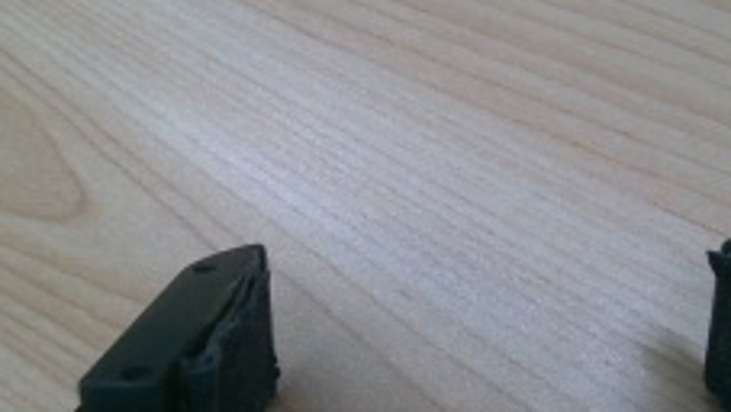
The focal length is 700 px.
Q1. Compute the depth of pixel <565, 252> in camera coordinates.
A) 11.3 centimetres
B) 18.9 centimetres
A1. A)

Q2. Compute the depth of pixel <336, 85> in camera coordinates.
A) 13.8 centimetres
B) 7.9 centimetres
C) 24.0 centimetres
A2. A)

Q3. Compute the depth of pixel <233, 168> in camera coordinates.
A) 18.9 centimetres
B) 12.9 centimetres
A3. B)

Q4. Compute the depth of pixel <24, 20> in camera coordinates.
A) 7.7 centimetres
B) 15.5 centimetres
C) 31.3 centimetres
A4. B)

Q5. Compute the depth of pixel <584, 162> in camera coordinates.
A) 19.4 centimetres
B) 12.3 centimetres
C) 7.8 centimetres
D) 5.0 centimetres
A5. B)

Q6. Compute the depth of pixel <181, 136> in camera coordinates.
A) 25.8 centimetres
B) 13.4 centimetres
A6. B)

